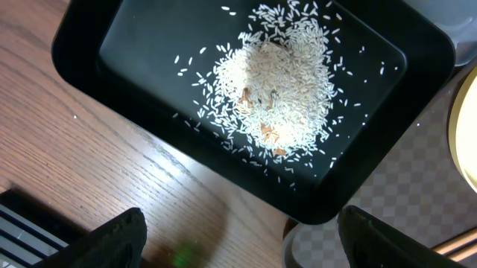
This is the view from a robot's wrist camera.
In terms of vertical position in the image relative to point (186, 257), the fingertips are further up.
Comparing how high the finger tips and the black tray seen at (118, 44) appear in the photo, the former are lower.
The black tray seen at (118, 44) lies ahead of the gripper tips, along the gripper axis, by 161 mm.
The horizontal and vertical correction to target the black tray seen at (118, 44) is 111 mm to the left and 50 mm up.
